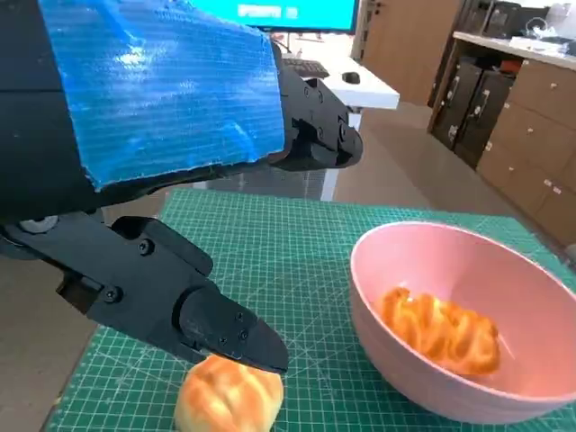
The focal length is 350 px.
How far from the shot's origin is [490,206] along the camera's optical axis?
2076 millimetres

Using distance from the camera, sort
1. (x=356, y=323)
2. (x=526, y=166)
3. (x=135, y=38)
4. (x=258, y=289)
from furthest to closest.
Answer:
(x=526, y=166)
(x=258, y=289)
(x=356, y=323)
(x=135, y=38)

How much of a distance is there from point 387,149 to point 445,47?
1.33 m

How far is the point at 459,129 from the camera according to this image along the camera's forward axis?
270.1 cm

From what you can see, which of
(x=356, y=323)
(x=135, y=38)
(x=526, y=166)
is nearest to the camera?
(x=135, y=38)

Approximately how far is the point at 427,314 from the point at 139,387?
23.9 cm

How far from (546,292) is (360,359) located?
17.4 cm

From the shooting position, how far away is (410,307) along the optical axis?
0.30m

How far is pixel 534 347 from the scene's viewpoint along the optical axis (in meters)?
0.30

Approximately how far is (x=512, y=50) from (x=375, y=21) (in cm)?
161.9

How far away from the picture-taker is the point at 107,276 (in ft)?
0.24

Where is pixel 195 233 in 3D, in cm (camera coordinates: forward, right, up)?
(45.5, -11.7, -2.0)

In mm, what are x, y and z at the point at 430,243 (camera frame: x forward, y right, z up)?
(363, 148, -26)

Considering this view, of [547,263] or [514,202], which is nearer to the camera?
[547,263]

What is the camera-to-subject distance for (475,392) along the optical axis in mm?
212

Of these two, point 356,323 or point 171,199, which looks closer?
point 356,323

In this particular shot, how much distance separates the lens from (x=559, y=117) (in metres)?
1.82

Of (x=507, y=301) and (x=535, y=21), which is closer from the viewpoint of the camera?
(x=507, y=301)

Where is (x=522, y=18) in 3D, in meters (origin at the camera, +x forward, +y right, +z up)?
(2.416, 1.627, 1.381)

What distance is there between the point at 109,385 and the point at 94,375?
0.054 ft

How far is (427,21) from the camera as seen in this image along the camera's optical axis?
10.366 feet

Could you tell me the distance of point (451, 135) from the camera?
279.2cm

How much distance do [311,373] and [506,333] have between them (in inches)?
7.24
